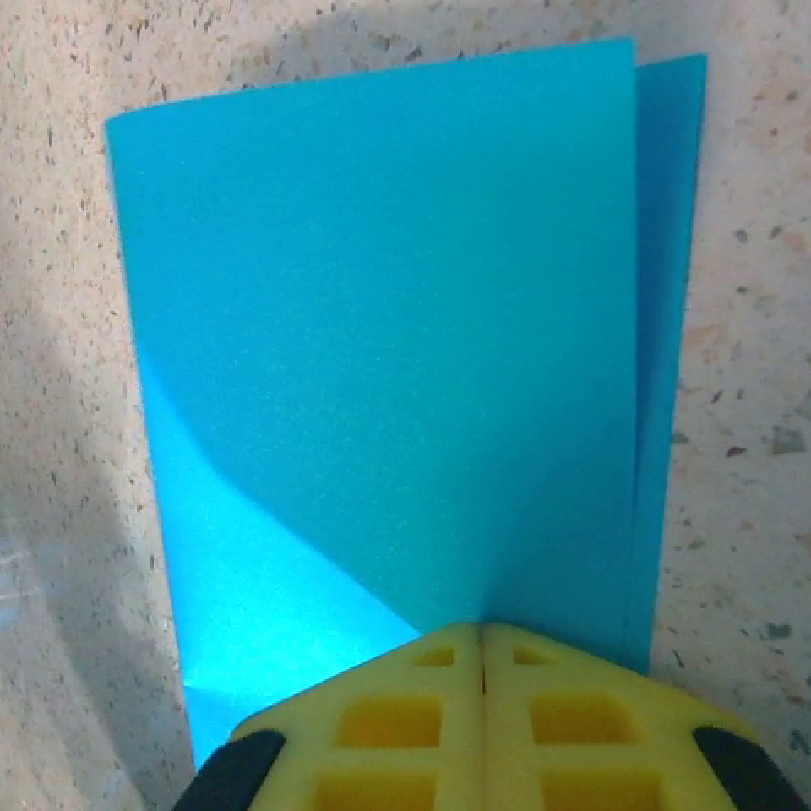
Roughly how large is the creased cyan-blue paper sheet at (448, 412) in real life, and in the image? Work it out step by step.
True size ≈ 7.2 cm
Edge pixels: (400, 70), (478, 619)
Apparent size = sqrt((478 - 400)^2 + (619 - 70)^2) = 555 px
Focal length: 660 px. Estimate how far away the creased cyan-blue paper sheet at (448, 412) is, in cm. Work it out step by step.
Distance from the camera = focal length * true size / apparent size = 660 * 7.2 / 555 = 8.6 cm
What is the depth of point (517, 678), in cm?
7.4
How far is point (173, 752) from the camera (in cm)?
17.3
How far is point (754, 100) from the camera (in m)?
0.065
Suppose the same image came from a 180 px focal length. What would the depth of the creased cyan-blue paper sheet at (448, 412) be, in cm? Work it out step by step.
Distance from the camera = focal length * true size / apparent size = 180 * 7.2 / 555 = 2.3 cm
